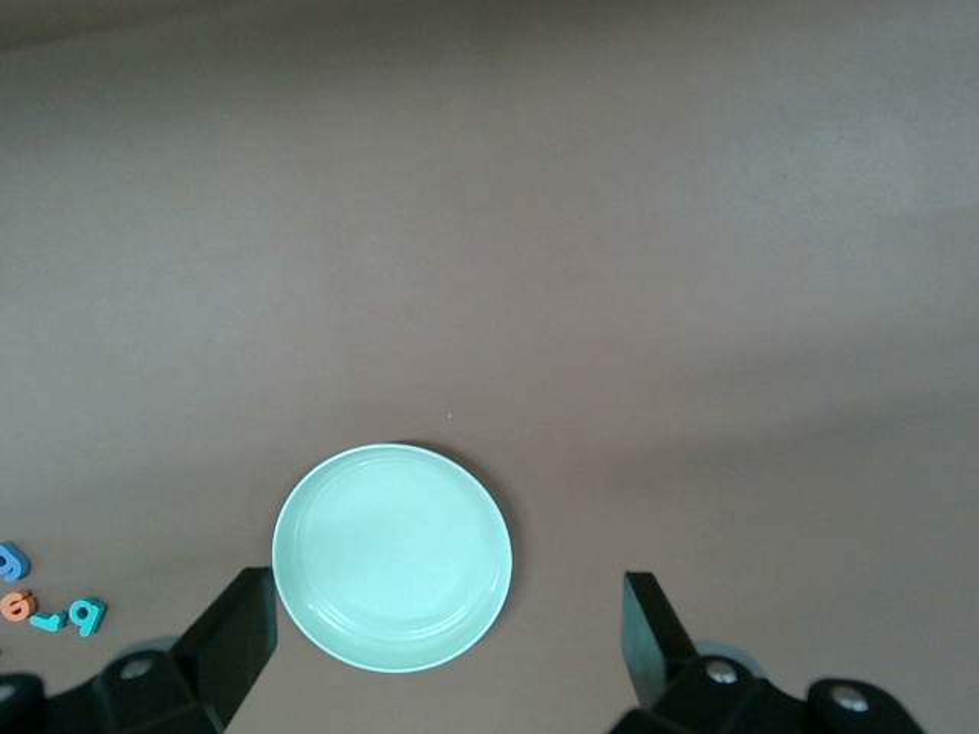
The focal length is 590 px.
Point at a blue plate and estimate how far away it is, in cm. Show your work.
Pixel: (392, 557)
Edges: (308, 474), (474, 641)
Apparent size = sqrt((474 - 308)^2 + (641 - 474)^2) = 235 px
Real size ≈ 19.8 cm
Distance = focal length * real size / apparent size = 590 * 19.8 / 235 = 49.7 cm
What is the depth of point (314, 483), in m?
0.493
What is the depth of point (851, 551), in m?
0.495
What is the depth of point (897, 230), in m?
0.466
